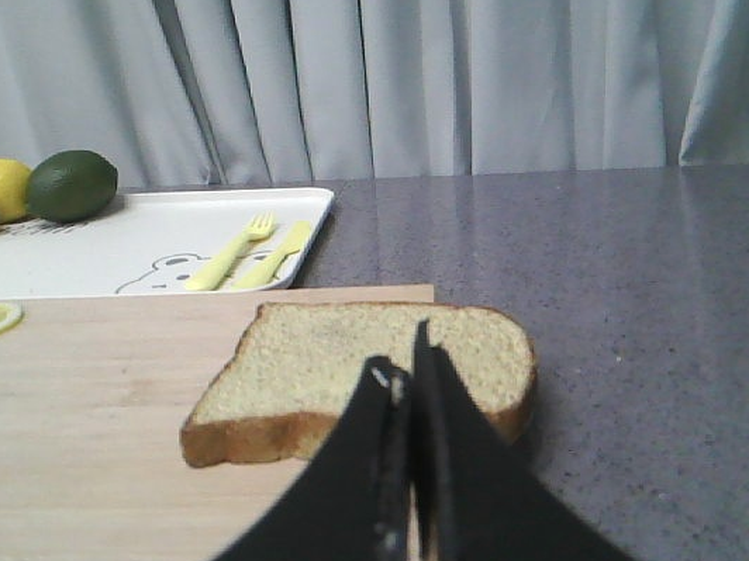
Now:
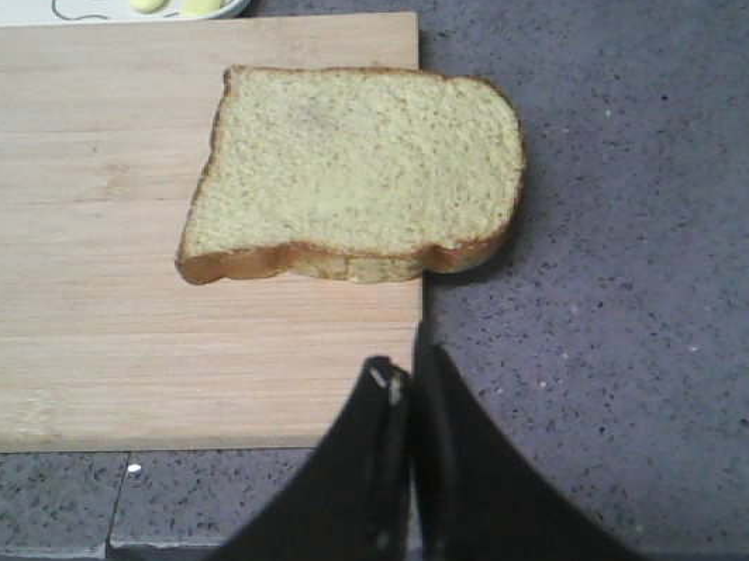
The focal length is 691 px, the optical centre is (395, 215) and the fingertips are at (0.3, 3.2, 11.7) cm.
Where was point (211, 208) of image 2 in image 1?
[226, 391]
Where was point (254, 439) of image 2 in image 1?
out of view
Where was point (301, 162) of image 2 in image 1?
[319, 359]
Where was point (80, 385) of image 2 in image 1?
[50, 553]
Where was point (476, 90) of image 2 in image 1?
[486, 315]
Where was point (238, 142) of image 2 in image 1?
[262, 347]
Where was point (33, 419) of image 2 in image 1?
out of view
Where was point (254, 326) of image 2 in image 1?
[247, 503]
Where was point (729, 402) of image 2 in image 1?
out of view
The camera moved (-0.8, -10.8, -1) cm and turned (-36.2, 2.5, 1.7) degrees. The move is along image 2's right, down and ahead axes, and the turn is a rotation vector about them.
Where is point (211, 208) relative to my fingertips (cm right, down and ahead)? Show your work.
In image 1: (226, 391)
Lens distortion: small
With the camera's turn undone = (226, 391) rotated by (36.2, -2.5, -1.7) degrees = (184, -58)
Shift in y = -58 - 208 = -266 px
Pixels from centre = -58 - 215 = -273 px
Depth = (focal length * move down - pixels from centre * move ahead) / shift = (691 * (-10.8) - (-273) * (-1)) / (-266) = (-7462.8 - 273) / (-266) = -7735.8 / (-266) = 29.1 cm
Right of the camera = (x - centre x) * depth / focal length = (211 - 395) * 29.1 / 691 = -7.7 cm
Down from the camera = (y - centre y) * depth / focal length = (208 - 215) * 29.1 / 691 = -0.3 cm
From the fingertips = (right, down, depth) - fingertips = (-7.7, -0.3, 29.1) - (0.3, 3.2, 11.7) = (-8.0, -3.5, 17.4) cm
Would closing now pinch that exact spot? no
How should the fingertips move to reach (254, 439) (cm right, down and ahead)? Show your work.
In image 1: out of view, so can't triangulate
Estimated depth ≈ 25.4 cm
Right of the camera = (x - centre x) * depth / focal length = (254 - 395) * 25.4 / 691 = -5.2 cm
Down from the camera = (y - centre y) * depth / focal length = (439 - 215) * 25.4 / 691 = 8.2 cm
From the fingertips = (right, down, depth) - fingertips = (-5.2, 8.2, 25.4) - (0.3, 3.2, 11.7) = (-5.5, 5.0, 13.7) cm
Would closing now pinch that exact spot? no
